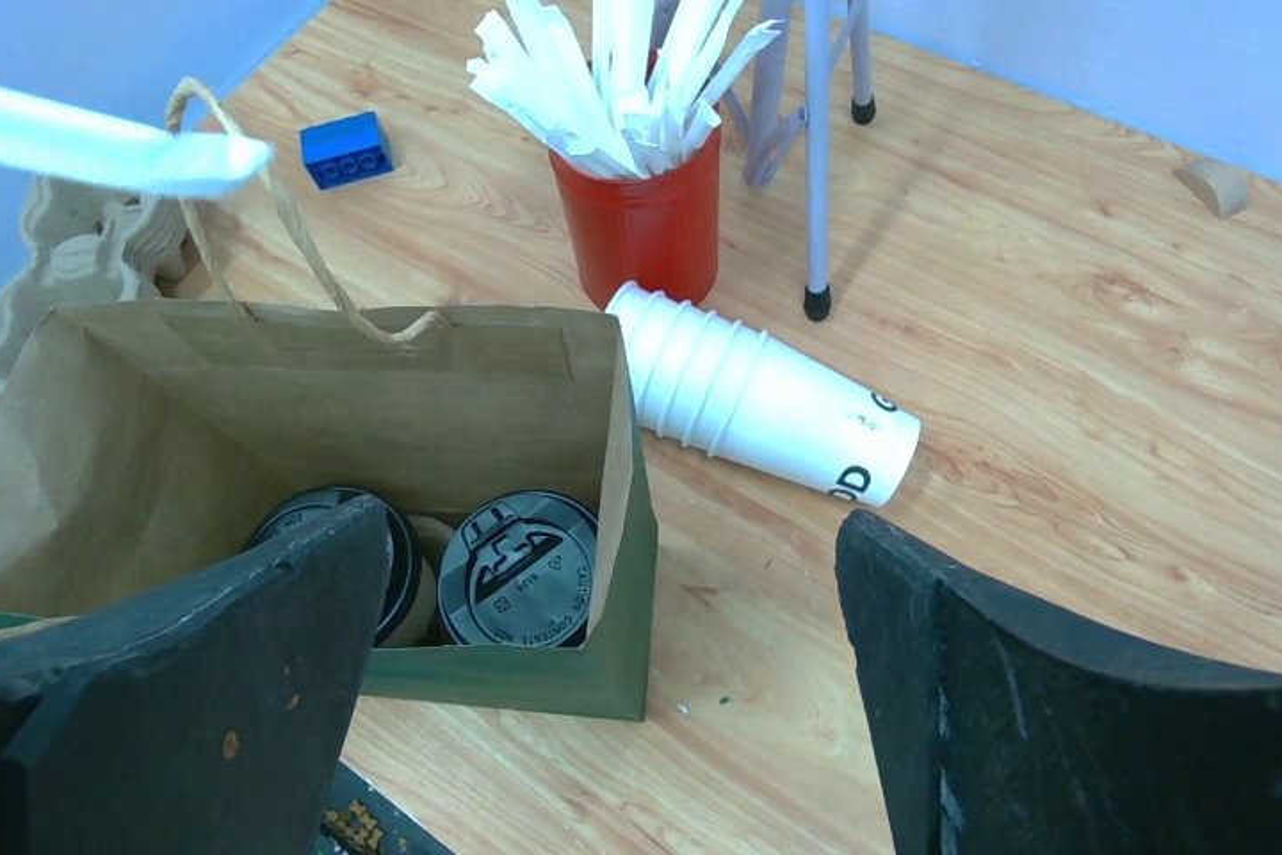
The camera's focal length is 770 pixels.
Measured in 3D, the distance from the bag at (189, 408) to the blue brick at (346, 152) is 34.9 centimetres.
The span of the blue brick at (346, 152) from edge to edge is 6.8 centimetres.
Comparing the bag at (189, 408) with the red cup at (645, 223), the object at greater depth is the red cup.
The camera is separated from the blue brick at (346, 152) by 61.0 centimetres.
